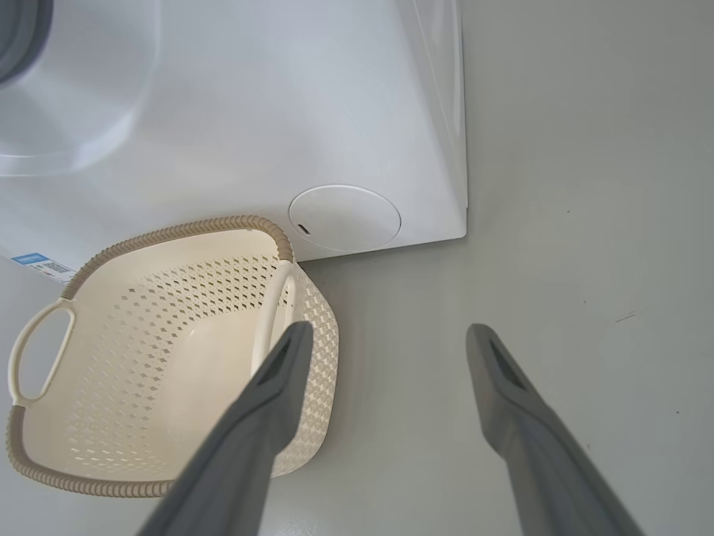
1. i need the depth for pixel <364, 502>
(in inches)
12.5 inches
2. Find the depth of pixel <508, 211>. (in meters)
0.388 meters
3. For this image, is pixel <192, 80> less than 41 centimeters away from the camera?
yes
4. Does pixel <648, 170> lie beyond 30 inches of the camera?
no
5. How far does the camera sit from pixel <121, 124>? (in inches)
11.7 inches
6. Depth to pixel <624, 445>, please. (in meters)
0.261 meters
